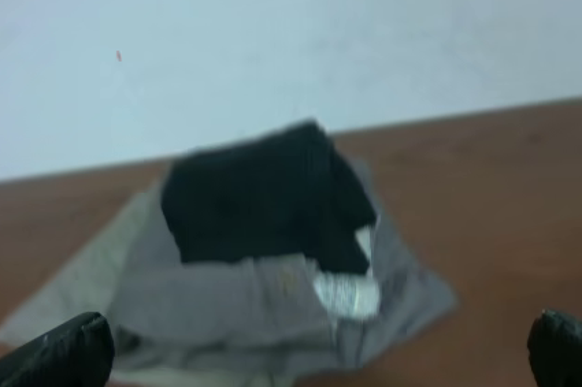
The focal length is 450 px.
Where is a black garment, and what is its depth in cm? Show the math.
Location: (262, 198)
Opposite edges: (165, 186), (368, 201)
Size in pixels = √((368 − 165)² + (201 − 186)²) = 204 px
Real size ≈ 19.2 cm
Depth = focal length × real size ÷ size in pixels = 450 × 19.2 ÷ 204 = 42.4 cm
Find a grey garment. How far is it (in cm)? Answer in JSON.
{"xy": [259, 331], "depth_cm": 30.7}
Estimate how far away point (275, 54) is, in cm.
63.8
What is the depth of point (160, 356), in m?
0.331
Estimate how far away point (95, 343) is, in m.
0.089
